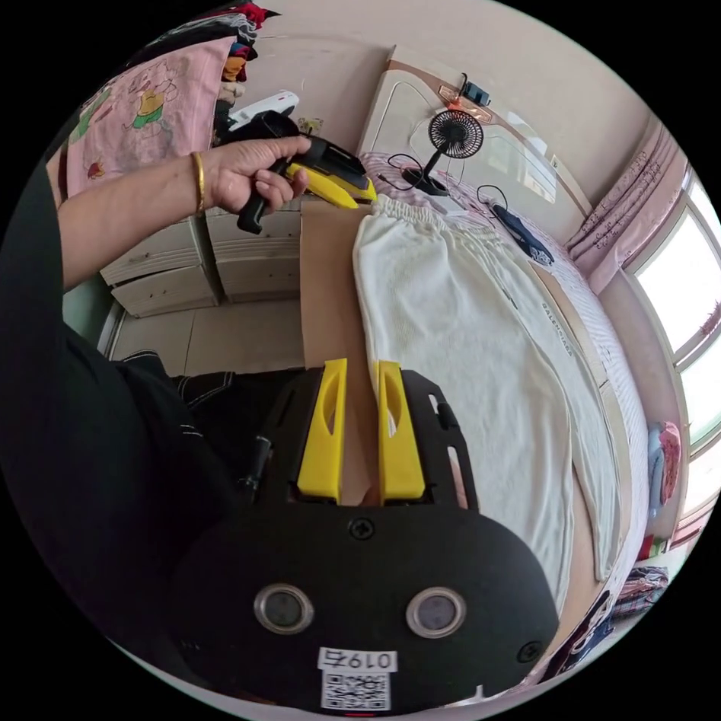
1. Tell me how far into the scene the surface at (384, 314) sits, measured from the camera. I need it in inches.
Around 10.7 in
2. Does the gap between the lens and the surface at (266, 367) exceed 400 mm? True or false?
True
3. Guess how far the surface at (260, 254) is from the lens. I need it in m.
Around 0.735 m
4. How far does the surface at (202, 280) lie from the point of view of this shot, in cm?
Around 75.8 cm
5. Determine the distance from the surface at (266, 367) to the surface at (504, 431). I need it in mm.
Around 869 mm
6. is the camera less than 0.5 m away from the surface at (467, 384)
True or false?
True
